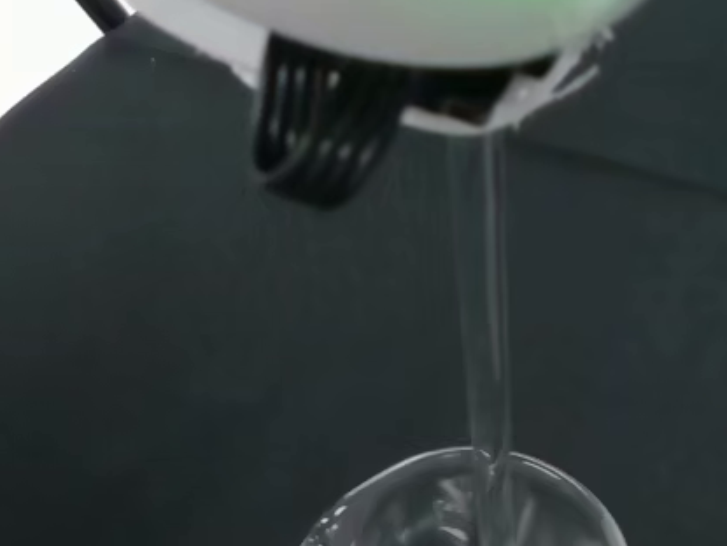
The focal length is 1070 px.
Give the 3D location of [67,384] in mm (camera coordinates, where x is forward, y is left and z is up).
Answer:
(416, 117, -44)

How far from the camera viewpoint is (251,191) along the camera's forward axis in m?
0.49

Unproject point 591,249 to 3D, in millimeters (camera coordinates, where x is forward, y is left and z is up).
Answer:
(435, -91, 9)

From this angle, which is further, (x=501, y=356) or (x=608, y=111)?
(x=608, y=111)

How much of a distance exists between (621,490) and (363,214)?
0.17 metres

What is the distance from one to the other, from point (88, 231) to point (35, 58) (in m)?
1.49

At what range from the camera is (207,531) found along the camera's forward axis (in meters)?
0.36

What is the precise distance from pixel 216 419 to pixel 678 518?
0.16m

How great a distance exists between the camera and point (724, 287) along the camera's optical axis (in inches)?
16.24

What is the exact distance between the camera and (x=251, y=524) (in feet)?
1.19

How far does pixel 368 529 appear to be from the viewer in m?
0.26

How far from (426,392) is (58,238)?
19.2 cm

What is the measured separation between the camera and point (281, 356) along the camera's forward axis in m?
0.41

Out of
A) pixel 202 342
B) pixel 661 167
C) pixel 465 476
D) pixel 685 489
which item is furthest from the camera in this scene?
pixel 661 167

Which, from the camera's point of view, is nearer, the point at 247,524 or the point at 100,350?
the point at 247,524

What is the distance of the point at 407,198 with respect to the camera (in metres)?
0.47

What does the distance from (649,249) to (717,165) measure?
2.28 inches

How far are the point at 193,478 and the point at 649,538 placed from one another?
0.15m

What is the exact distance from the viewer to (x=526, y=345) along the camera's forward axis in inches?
15.88

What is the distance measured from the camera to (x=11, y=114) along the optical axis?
54.9cm

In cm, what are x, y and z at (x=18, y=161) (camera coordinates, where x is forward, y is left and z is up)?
(52.2, 17.0, 5.5)

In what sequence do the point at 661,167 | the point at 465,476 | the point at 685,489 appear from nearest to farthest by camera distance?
1. the point at 465,476
2. the point at 685,489
3. the point at 661,167

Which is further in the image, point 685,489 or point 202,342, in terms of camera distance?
point 202,342
